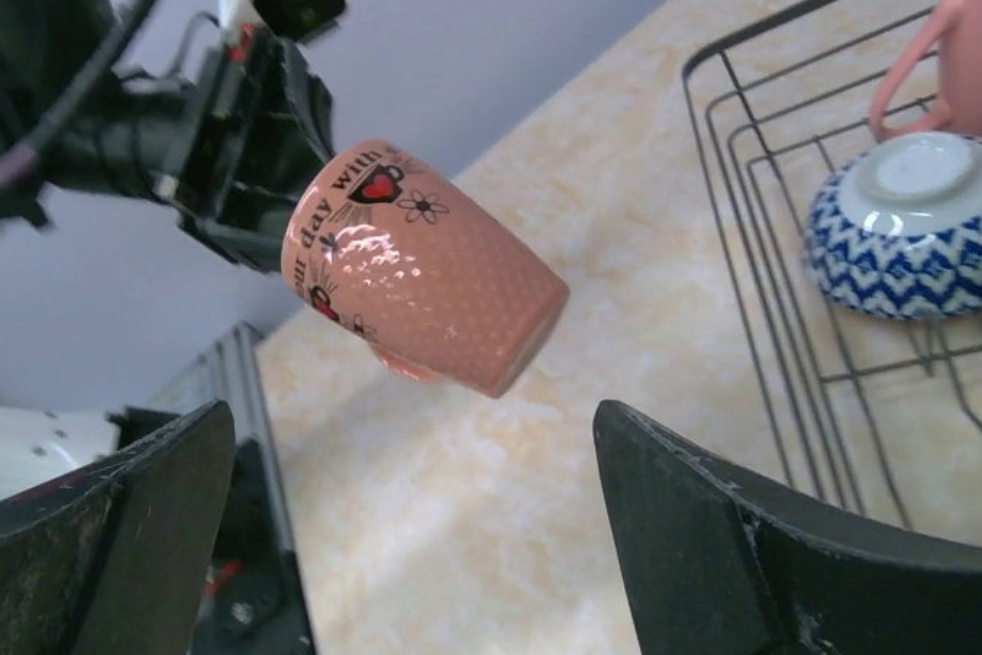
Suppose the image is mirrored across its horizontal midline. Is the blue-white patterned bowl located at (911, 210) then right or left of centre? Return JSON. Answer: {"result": "right"}
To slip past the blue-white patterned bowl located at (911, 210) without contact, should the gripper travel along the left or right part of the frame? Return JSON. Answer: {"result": "left"}
